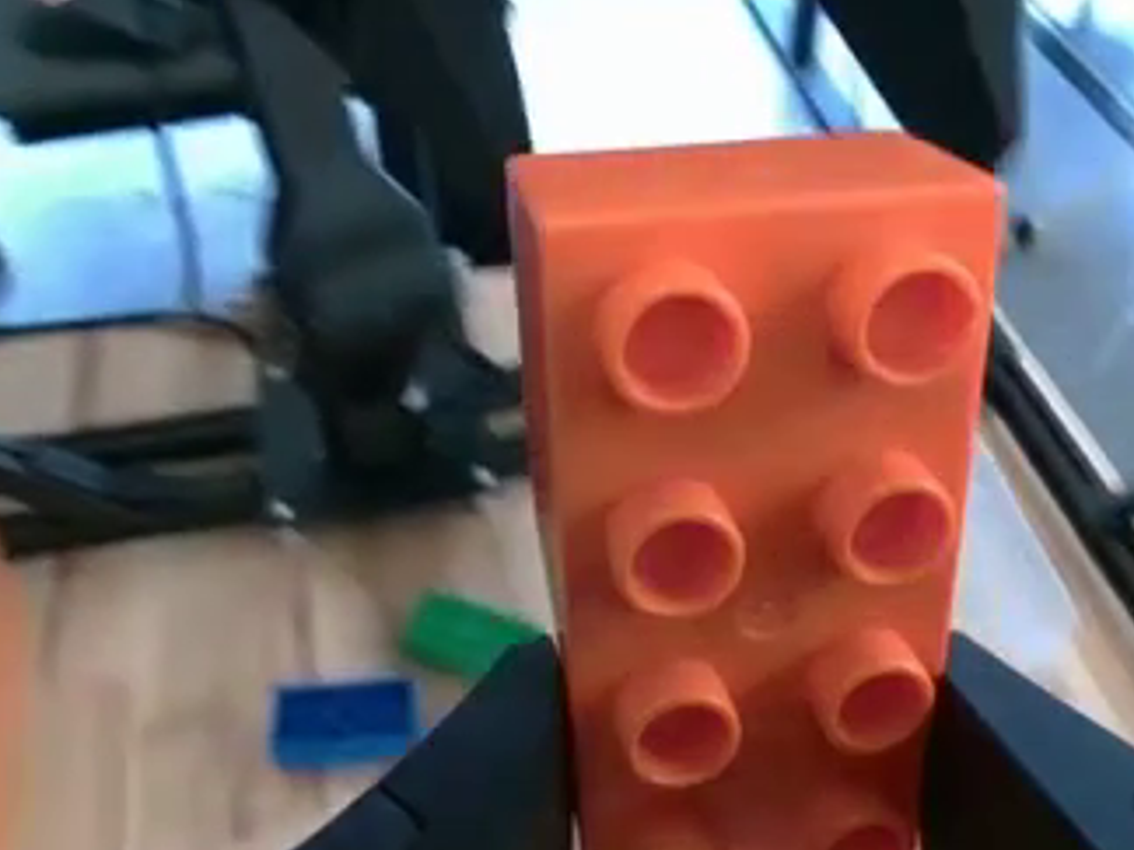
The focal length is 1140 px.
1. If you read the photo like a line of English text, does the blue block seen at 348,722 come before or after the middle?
before
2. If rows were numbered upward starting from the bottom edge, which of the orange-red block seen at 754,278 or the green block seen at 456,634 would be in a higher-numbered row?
the orange-red block
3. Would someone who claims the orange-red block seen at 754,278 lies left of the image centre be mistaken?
yes
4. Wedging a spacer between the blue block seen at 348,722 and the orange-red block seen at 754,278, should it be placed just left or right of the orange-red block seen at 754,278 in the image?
left
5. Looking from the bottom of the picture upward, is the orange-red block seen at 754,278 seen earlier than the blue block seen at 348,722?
no
